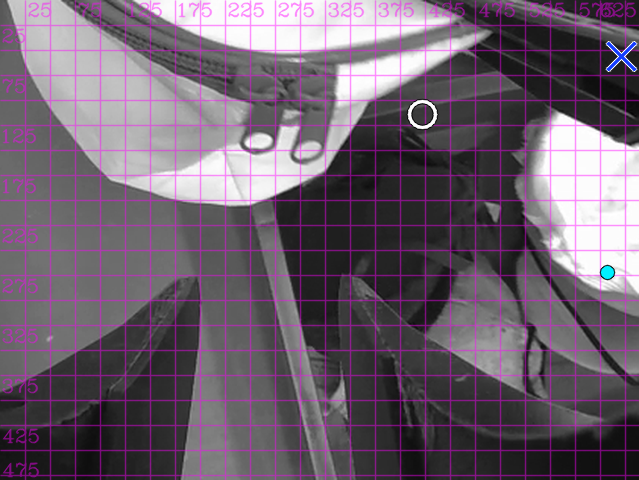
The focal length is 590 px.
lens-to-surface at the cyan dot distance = 0.383 meters
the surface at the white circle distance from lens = 0.378 meters
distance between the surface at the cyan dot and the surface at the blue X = 0.275 meters
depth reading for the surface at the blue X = 0.138 meters
